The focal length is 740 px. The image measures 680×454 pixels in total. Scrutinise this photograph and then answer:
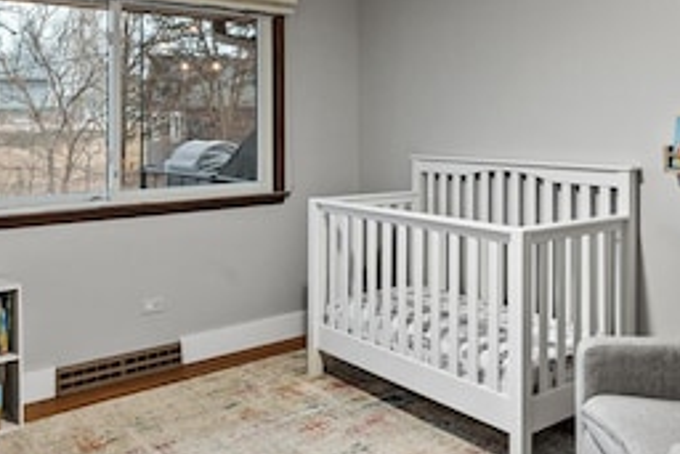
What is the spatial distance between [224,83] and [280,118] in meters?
0.36

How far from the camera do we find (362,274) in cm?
362

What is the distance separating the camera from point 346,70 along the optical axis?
14.5 ft

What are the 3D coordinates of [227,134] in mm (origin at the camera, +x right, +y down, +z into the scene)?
(-613, -535, 4089)

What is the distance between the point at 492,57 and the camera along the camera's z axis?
357cm

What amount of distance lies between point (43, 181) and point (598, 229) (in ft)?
8.19

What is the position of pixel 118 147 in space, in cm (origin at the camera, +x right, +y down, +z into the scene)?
(-108, -41, 368)

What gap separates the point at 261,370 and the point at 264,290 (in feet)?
1.61

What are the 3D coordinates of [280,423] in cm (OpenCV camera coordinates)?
(-23, 79, 321)

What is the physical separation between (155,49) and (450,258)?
1905 mm

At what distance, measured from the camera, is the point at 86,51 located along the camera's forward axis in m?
3.54

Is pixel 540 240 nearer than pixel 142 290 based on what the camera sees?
Yes

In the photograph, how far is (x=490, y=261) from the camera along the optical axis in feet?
9.03

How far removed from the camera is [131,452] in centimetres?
302

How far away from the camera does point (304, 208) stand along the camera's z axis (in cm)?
432

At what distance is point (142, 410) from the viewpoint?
3.42m

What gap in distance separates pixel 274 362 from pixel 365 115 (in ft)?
5.05

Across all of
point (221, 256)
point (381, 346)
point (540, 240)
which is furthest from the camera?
point (221, 256)

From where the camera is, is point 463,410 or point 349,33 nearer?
point 463,410

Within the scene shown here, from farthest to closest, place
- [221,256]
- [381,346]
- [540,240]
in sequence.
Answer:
1. [221,256]
2. [381,346]
3. [540,240]

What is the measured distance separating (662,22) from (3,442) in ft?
10.2

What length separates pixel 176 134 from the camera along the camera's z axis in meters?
3.90

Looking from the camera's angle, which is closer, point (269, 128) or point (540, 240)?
point (540, 240)
